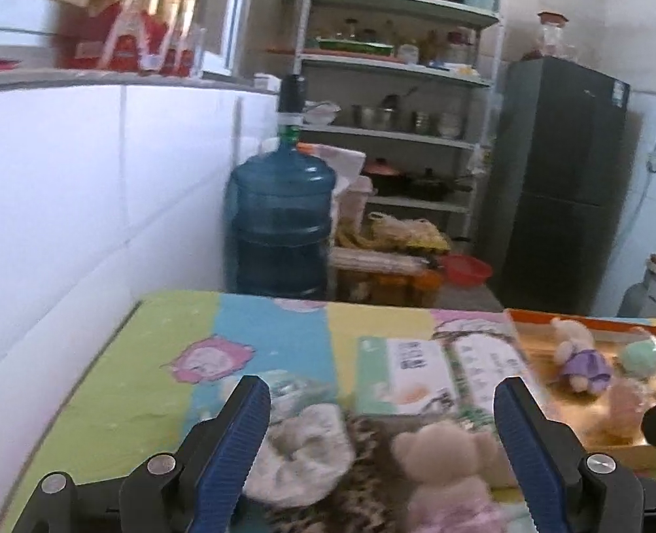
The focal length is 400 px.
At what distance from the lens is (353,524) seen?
198mm

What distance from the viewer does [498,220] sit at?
207.7 centimetres

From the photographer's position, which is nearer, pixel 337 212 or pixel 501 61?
pixel 337 212

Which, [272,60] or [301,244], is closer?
[301,244]

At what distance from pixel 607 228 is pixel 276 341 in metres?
2.251

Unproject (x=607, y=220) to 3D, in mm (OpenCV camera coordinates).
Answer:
(1587, -281, 1900)

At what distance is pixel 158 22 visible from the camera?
0.417 m

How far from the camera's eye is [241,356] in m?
0.388

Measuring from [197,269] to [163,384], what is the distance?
18.42 inches

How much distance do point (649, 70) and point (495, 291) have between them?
1.628 m

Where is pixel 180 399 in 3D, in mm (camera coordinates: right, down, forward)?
(-132, 113, 323)

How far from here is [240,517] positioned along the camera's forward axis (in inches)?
8.72

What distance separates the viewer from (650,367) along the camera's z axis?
33.5 cm

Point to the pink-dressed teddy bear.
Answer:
(449, 490)

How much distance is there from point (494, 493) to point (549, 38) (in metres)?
2.410

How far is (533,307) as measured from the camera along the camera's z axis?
82.09 inches

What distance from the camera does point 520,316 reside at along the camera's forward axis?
438 millimetres

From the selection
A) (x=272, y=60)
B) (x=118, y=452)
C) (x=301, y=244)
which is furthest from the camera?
(x=272, y=60)
